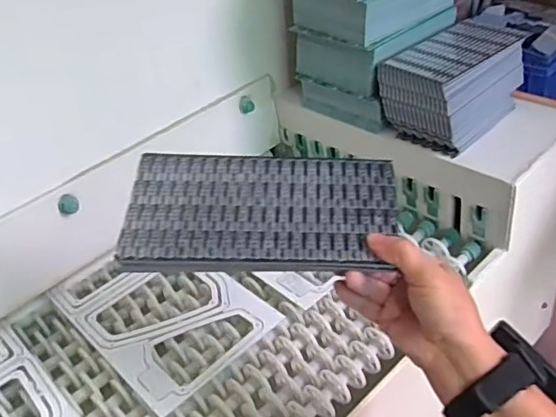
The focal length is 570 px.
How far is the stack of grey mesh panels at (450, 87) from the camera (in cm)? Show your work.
Endpoints: (377, 80), (523, 80)
Physical size ≈ 18.8 cm
Size in pixels = 523 - 377 = 146 px
Depth = focal length * physical size / size in pixels = 570 * 18.8 / 146 = 73.4 cm
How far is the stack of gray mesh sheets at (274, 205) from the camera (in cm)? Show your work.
Endpoints: (124, 214), (397, 216)
Physical size ≈ 22.4 cm
Size in pixels = sqrt((397 - 124)^2 + (216 - 214)^2) = 273 px
Depth = focal length * physical size / size in pixels = 570 * 22.4 / 273 = 46.8 cm
